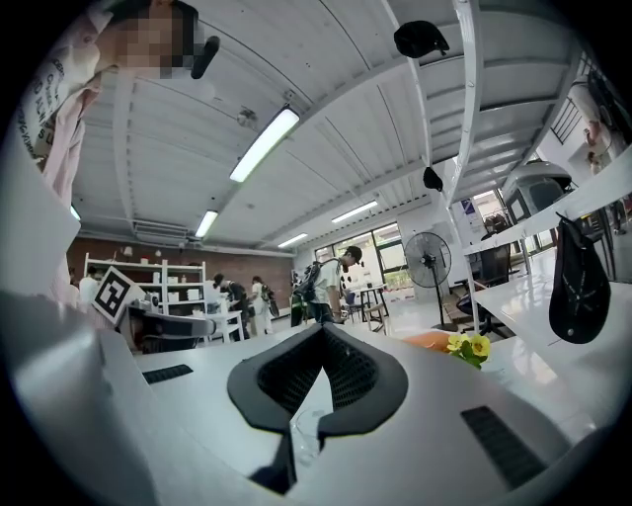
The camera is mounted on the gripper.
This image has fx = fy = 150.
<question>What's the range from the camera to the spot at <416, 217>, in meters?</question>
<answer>Depth: 3.897 meters.</answer>
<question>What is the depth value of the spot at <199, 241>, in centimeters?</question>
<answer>The depth is 361.8 centimeters.</answer>
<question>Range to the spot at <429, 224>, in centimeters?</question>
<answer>I'd estimate 363.8 centimeters.</answer>
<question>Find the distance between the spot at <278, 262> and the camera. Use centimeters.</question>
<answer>Somewhere near 574.1 centimeters.</answer>
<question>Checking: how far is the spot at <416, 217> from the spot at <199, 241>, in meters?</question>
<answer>My estimate is 6.335 meters.</answer>
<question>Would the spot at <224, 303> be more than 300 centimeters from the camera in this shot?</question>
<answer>no</answer>
